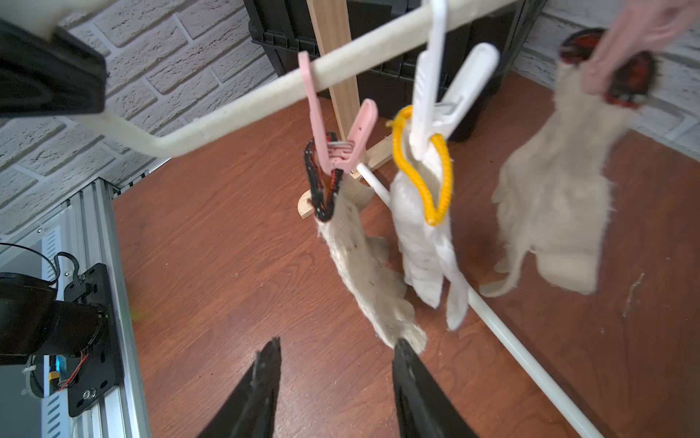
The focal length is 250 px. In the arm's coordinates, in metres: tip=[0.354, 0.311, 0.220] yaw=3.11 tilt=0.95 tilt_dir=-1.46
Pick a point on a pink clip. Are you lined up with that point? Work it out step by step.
Pink clip: at (339, 154)
Going straight down, the gripper lands at: (374, 352)
Gap right in the image ≈ -0.003 m
Gap up in the image ≈ 0.105 m
Image right, in the arm's axes = (cos(yaw), sin(yaw)) = (cos(3.11), sin(3.11)) = (-1.000, 0.032)
Image up, in the arm's axes = (-sin(yaw), cos(yaw)) = (-0.032, -1.000)
Move = gap right × image right + gap up × image up = -0.003 × (-1.000, 0.032) + 0.105 × (-0.032, -1.000) = (0.000, -0.105) m
Target = tip + move = (0.354, 0.311) + (0.000, -0.105) = (0.354, 0.206) m
Length of the move = √(0.000² + (-0.105)²) = 0.105 m
Lined up (within 0.02 m)? 0.105 ≥ 0.02, so no
